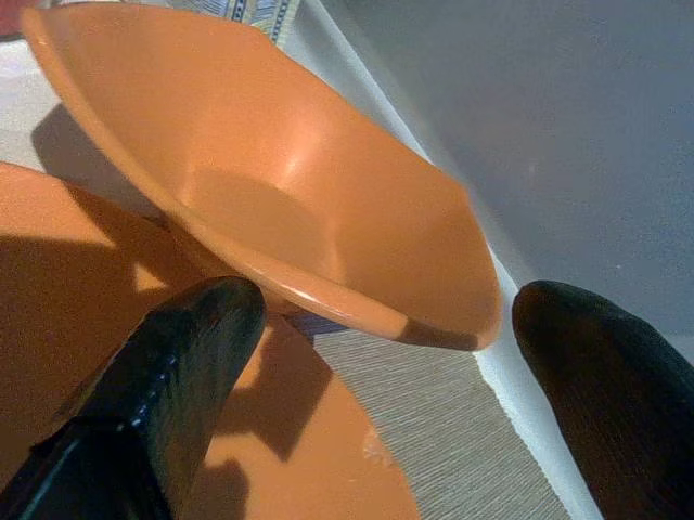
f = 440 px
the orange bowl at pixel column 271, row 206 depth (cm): 23.9
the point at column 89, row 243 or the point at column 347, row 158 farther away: point at column 347, row 158
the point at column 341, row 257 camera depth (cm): 24.1
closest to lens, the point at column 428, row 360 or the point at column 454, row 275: point at column 454, row 275
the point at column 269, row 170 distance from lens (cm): 24.8
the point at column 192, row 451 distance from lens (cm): 7.2
